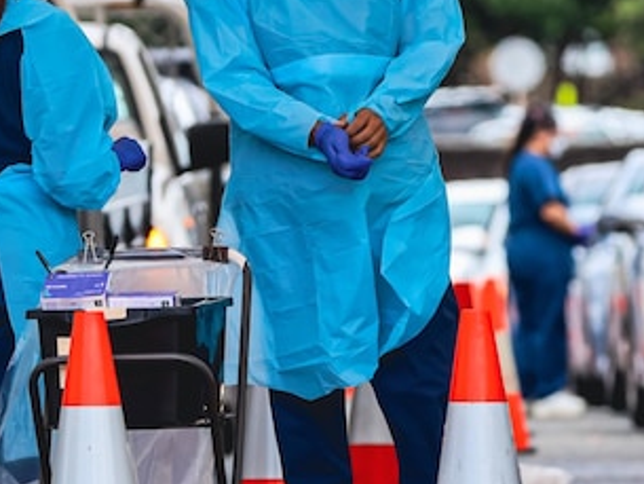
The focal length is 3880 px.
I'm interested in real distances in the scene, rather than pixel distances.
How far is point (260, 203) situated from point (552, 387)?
1495cm

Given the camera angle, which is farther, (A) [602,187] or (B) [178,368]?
(A) [602,187]

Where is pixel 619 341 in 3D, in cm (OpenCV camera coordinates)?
(178, 59, 2323)

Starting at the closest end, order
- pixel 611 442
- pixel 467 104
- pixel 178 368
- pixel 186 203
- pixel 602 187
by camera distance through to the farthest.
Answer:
pixel 178 368, pixel 186 203, pixel 611 442, pixel 602 187, pixel 467 104

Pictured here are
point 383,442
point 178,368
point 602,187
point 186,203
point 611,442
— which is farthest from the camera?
point 602,187

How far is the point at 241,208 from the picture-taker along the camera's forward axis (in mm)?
8905

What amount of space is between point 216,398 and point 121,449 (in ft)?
1.03

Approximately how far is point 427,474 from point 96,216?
404 centimetres

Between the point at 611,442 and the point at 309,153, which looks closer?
the point at 309,153

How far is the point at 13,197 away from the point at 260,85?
671 millimetres

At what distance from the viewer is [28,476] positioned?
8.16 metres

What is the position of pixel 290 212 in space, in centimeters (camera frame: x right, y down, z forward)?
(-7, -7, 880)

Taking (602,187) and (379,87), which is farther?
(602,187)

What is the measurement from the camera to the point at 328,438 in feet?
29.1

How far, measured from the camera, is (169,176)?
1550 cm

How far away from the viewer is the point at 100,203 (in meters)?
8.43

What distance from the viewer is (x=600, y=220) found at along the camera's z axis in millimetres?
20991

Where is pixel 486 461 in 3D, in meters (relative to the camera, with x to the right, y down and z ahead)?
(0.34, 0.45, 7.97)

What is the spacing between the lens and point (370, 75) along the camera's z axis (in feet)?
29.1

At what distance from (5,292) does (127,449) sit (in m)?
0.76

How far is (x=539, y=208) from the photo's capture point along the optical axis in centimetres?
2291

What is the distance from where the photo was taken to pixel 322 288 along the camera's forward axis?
873 cm

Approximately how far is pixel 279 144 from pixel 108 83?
42 centimetres
